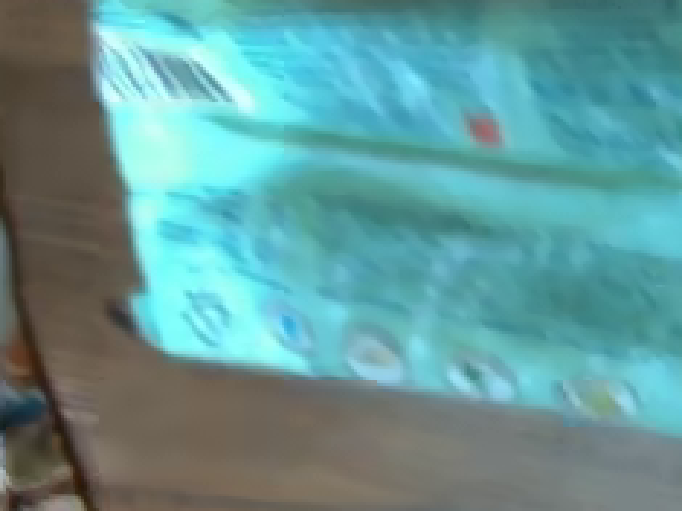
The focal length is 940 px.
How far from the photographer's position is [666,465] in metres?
0.18

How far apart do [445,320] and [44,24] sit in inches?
3.92

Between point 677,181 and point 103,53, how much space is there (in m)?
0.10

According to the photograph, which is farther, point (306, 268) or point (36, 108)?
point (36, 108)

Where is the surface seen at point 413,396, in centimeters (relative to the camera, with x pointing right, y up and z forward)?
(1.5, -2.8, 19.4)

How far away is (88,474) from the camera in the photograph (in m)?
0.24

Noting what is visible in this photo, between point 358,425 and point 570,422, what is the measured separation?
0.05m

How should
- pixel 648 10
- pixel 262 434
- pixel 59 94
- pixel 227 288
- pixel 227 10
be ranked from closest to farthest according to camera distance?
1. pixel 648 10
2. pixel 227 10
3. pixel 227 288
4. pixel 59 94
5. pixel 262 434

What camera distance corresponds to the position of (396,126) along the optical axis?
140 mm

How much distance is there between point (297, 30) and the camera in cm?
14.0

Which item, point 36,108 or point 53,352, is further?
point 53,352

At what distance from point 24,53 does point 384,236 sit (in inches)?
3.52

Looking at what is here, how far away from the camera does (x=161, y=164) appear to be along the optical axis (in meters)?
0.17

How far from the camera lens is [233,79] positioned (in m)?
0.15

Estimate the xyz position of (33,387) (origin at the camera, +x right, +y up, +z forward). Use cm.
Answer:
(-7.0, -3.0, 23.2)

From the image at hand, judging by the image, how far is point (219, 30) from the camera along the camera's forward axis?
0.15 meters

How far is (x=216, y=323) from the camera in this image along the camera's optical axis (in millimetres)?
178

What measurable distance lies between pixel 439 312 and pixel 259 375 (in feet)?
0.23

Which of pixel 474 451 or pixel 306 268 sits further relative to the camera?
pixel 474 451

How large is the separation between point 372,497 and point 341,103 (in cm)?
10.2

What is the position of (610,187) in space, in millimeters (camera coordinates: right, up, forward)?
(37, 9, 125)

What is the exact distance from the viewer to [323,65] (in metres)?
0.14

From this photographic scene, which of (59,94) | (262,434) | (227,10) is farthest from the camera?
(262,434)
